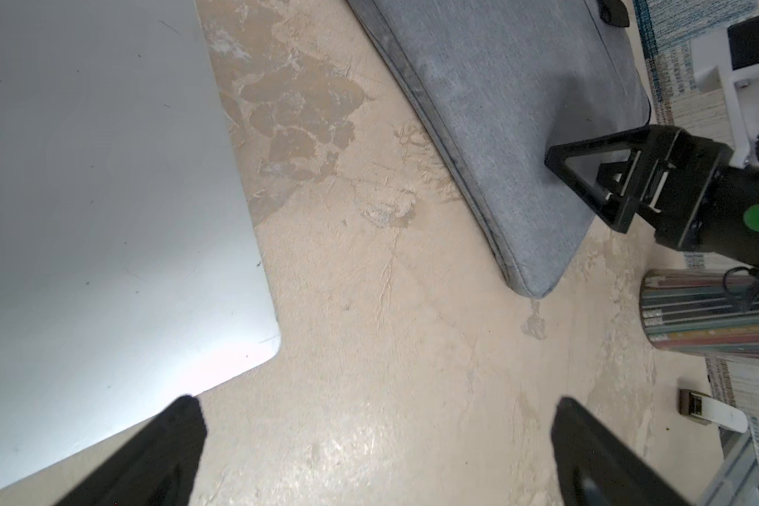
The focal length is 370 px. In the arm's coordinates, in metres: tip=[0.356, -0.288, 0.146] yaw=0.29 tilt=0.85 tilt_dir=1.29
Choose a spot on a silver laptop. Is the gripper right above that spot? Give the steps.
Silver laptop: pixel (65, 286)
Where the gripper would land: (269, 359)
Offset right in the picture: about -0.084 m
Offset up in the picture: about 0.033 m
Picture right, in the arm's axes = (cos(yaw), sin(yaw)) = (cos(0.29), sin(0.29)) = (0.958, 0.286)
Picture up, in the arm's axes = (-sin(yaw), cos(yaw)) = (-0.286, 0.958)
Move = offset right * picture right + offset up * picture up = -0.084 * (0.958, 0.286) + 0.033 * (-0.286, 0.958) = (-0.090, 0.008) m
Target = tip + move = (0.356, -0.288) + (-0.090, 0.008) = (0.266, -0.280) m
Distance to move = sqrt((-0.090)^2 + 0.008^2) = 0.090 m
Lined up (within 0.02 m)? 0.090 >= 0.02, so no
